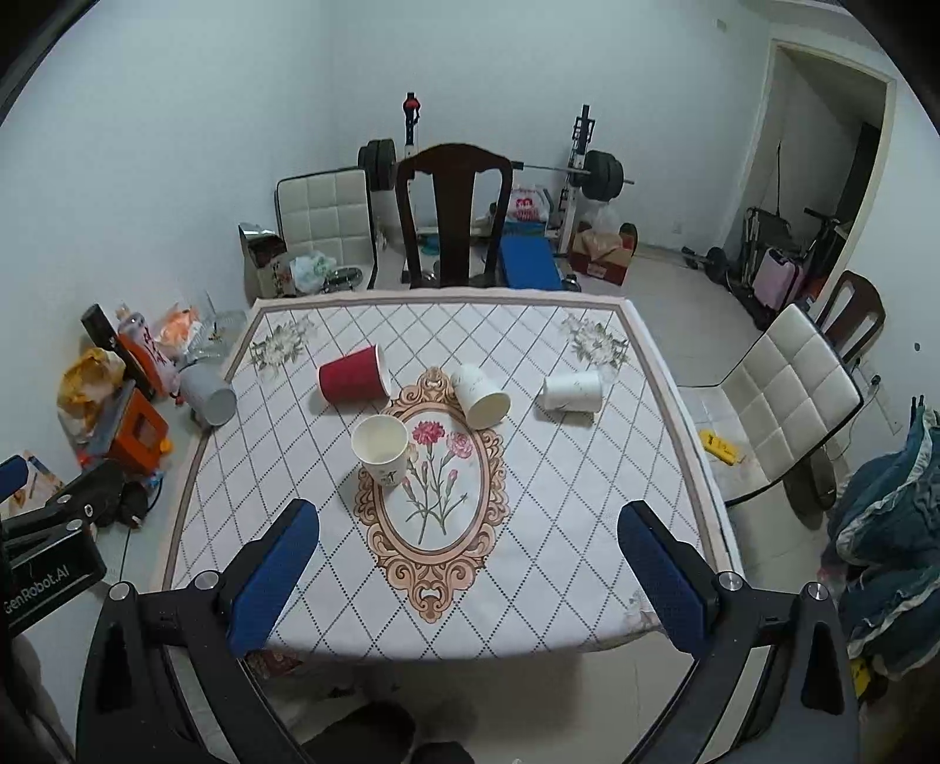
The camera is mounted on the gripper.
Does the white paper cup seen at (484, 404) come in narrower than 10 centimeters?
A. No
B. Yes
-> B.
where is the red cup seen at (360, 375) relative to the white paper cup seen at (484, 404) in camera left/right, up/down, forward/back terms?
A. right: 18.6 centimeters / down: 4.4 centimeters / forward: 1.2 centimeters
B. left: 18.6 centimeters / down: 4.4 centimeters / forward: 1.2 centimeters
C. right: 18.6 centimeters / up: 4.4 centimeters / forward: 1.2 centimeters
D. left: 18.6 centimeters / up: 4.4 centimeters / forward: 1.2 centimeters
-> D.
